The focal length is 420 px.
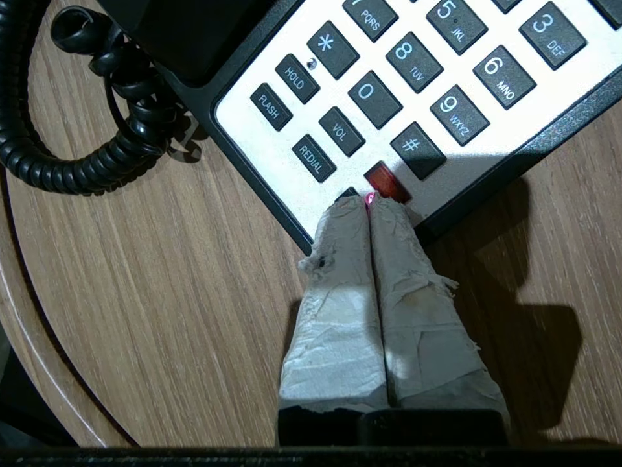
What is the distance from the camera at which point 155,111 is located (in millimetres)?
151

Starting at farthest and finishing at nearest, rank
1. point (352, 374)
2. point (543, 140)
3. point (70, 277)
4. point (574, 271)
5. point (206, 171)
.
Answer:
point (70, 277), point (206, 171), point (574, 271), point (543, 140), point (352, 374)

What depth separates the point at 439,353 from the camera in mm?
77

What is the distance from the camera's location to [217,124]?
0.15 meters

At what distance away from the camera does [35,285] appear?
213 millimetres

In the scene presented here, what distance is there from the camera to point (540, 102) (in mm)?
109

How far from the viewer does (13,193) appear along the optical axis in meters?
0.21

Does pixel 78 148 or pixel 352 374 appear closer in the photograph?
pixel 352 374

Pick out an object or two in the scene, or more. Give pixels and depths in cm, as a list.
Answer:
- keys (413, 65): 11.8 cm
- lit red key (385, 181): 12.8 cm

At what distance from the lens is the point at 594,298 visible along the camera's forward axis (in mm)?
147

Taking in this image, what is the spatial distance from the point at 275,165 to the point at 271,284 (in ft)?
0.20

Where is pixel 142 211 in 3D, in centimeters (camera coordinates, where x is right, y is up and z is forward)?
(-7.6, 1.0, 19.2)

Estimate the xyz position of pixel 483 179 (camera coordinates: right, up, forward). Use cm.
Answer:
(5.0, 1.5, 11.8)

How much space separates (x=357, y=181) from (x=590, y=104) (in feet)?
0.22

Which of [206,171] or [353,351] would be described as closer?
[353,351]

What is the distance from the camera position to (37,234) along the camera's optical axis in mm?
209

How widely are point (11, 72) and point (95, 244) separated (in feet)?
0.28

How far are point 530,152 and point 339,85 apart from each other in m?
0.06
